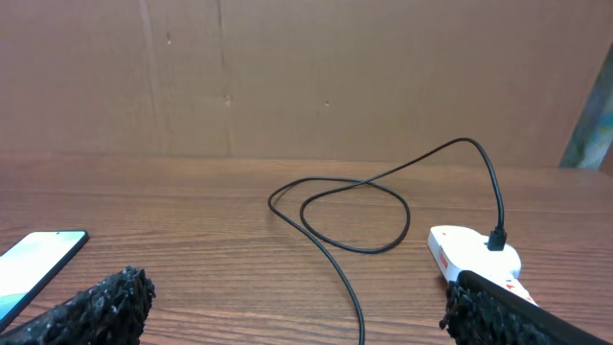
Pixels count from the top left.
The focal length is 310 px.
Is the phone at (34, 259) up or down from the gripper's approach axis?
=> Down.
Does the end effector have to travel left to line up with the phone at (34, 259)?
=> Yes.
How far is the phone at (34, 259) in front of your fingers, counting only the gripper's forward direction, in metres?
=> 0.204 metres.
